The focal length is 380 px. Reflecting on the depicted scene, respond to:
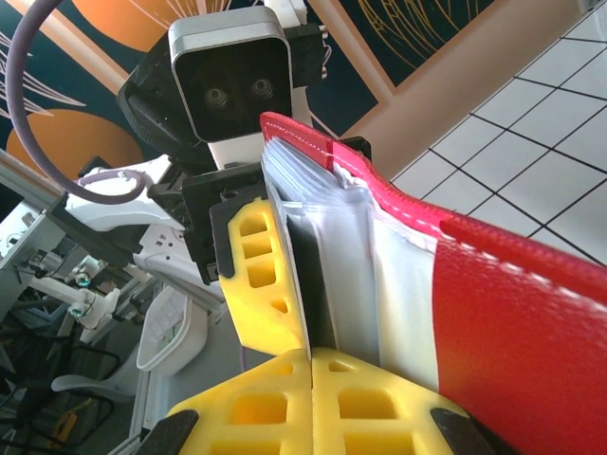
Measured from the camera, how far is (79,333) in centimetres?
322.9

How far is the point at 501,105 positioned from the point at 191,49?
702 millimetres

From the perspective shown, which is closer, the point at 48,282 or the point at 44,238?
the point at 44,238

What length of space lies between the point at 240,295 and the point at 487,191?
559 mm

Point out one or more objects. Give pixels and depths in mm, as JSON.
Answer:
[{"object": "dark card", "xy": [302, 275], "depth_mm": 90}, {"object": "pale pockets", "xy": [353, 256], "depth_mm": 76}]

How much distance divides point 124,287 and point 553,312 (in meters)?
1.488

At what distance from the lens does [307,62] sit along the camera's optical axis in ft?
0.504

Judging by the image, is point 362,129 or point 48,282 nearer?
point 362,129

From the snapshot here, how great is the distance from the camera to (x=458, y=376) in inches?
2.37

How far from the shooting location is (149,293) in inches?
50.07

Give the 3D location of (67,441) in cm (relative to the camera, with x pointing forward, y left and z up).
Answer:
(277.7, 176.3, -157.2)

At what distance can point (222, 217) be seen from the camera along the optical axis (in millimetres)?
153

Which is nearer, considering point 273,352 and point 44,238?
point 273,352

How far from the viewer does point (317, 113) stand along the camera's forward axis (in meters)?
0.737

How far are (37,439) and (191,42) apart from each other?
344.6 centimetres

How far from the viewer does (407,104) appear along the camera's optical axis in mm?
761

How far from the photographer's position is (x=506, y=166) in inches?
23.13

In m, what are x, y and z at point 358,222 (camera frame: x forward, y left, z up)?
(0.073, -0.011, 0.002)
